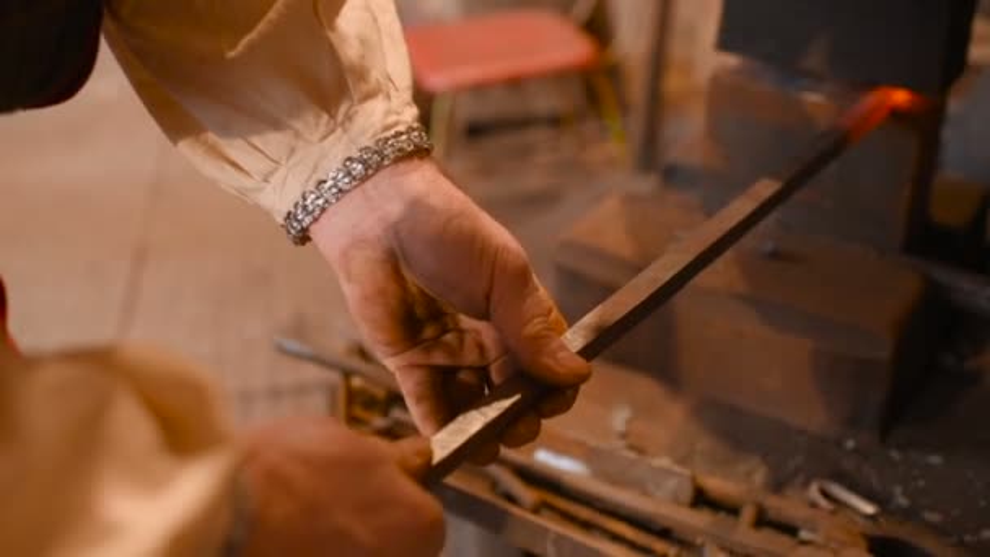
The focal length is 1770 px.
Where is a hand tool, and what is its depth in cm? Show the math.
Pixel: (658, 284)
Edges: (427, 476), (906, 92)
Size in the image = √((906 - 427)² + (476 - 92)²) = 614 px
True size ≈ 32.7 cm
Depth = focal length · true size / size in the image = 1770 · 32.7 / 614 = 94.3 cm
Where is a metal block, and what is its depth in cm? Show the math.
Pixel: (761, 316)
Edges: (559, 251), (920, 368)
Size in the image = √((920 - 559)² + (368 - 251)²) = 379 px
True size ≈ 23.4 cm
Depth = focal length · true size / size in the image = 1770 · 23.4 / 379 = 109.3 cm
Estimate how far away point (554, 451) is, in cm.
108.7
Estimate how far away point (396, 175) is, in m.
0.929
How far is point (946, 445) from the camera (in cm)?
108.7
